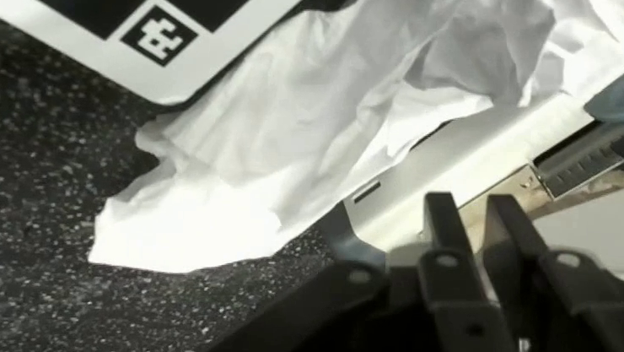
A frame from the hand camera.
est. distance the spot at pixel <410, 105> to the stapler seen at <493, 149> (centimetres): 5.1
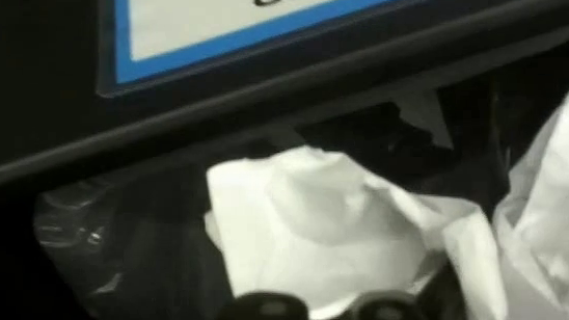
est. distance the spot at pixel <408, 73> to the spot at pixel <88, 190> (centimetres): 15.5
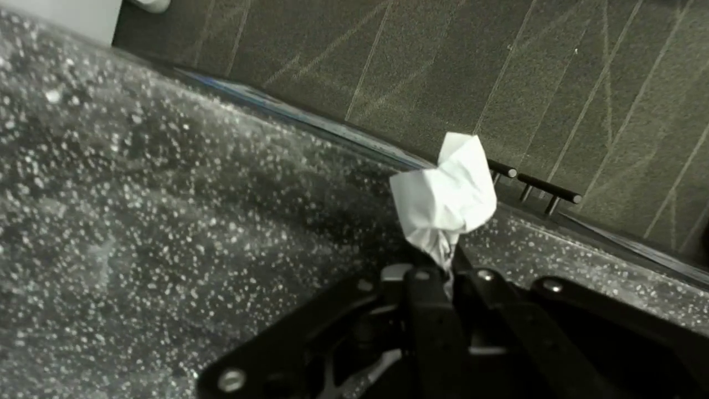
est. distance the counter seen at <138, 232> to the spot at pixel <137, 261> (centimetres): 1.3
